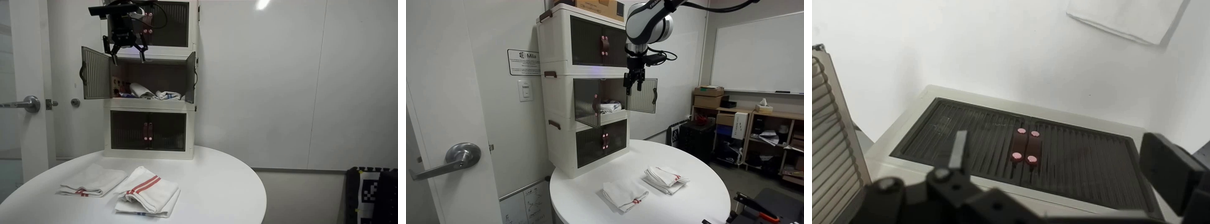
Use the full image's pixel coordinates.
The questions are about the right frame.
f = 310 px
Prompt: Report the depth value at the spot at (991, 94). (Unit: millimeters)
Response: about 652 mm

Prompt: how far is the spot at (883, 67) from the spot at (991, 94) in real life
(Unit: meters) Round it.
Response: about 0.24 m

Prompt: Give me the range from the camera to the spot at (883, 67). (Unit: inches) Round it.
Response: about 26 in

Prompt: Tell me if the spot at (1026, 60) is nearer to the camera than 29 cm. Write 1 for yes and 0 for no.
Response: 0

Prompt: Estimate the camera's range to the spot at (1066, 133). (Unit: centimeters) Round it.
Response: about 59 cm

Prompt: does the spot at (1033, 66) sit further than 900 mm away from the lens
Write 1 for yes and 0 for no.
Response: 0

